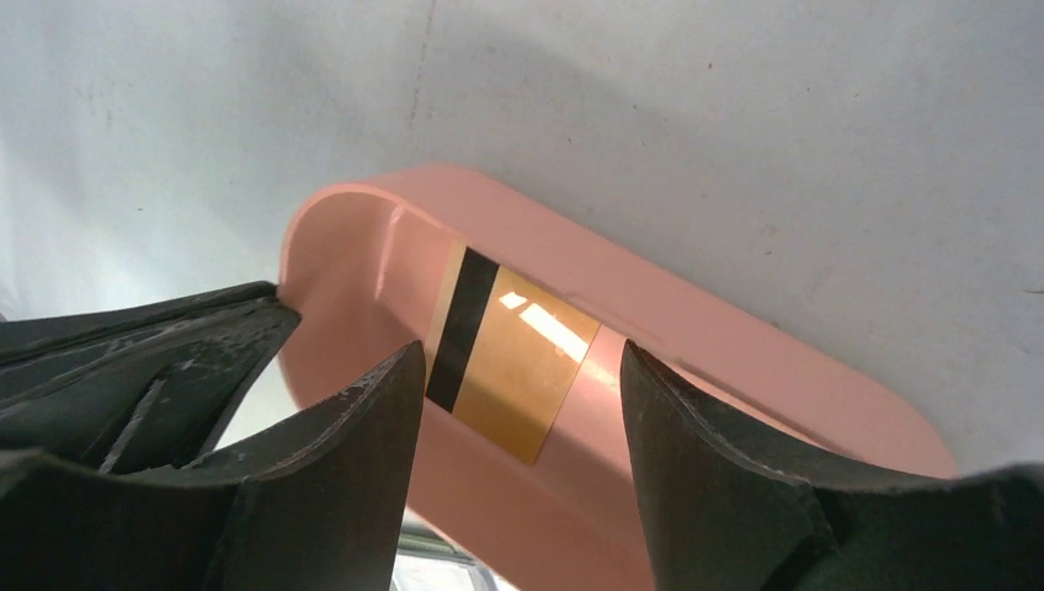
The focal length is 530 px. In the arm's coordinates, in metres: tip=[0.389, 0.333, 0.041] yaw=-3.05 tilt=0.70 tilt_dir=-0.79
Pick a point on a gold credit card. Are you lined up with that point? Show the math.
Gold credit card: at (532, 376)
Going straight down, the gripper lands at: (550, 329)
Error right in the image ≈ -0.006 m
Error up in the image ≈ -0.018 m
Image right, in the arm's axes = (cos(yaw), sin(yaw)) = (cos(-3.05), sin(-3.05)) = (-0.996, -0.091)
Image up, in the arm's axes = (-sin(yaw), cos(yaw)) = (0.091, -0.996)
Move = error right * image right + error up * image up = -0.006 * (-0.996, -0.091) + (-0.018) * (0.091, -0.996) = (0.004, 0.018) m
New position = tip + move = (0.389, 0.333) + (0.004, 0.018) = (0.393, 0.351) m
Distance to move = sqrt(0.004^2 + 0.018^2) = 0.018 m
Lined up (within 0.02 m)? 0.018 < 0.02, so yes
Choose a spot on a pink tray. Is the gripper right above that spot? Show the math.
Pink tray: at (690, 320)
Going straight down, the gripper lands at: (550, 329)
Error right in the image ≈ 0.045 m
Error up in the image ≈ 0.020 m
Image right, in the arm's axes = (cos(yaw), sin(yaw)) = (cos(-3.05), sin(-3.05)) = (-0.996, -0.091)
Image up, in the arm's axes = (-sin(yaw), cos(yaw)) = (0.091, -0.996)
Move = error right * image right + error up * image up = 0.045 * (-0.996, -0.091) + 0.020 * (0.091, -0.996) = (-0.043, -0.024) m
New position = tip + move = (0.389, 0.333) + (-0.043, -0.024) = (0.346, 0.309) m
Distance to move = sqrt((-0.043)^2 + (-0.024)^2) = 0.049 m
Lined up (within 0.02 m)? 0.049 >= 0.02, so no
